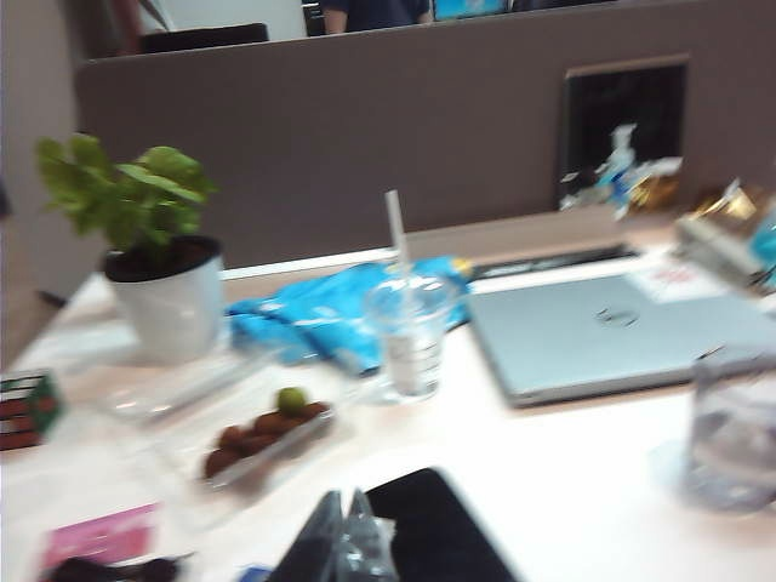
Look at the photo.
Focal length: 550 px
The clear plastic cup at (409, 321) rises 112 mm from the tabletop.
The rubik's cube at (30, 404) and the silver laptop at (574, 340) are 567 mm apart.
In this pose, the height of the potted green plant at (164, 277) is 258 mm.
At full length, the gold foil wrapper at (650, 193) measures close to 82 mm.
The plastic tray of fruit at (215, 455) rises 59 mm from the tabletop.
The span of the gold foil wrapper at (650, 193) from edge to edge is 57 mm.
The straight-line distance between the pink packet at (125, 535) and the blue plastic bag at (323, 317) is 310 mm.
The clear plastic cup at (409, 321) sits 512 mm from the camera.
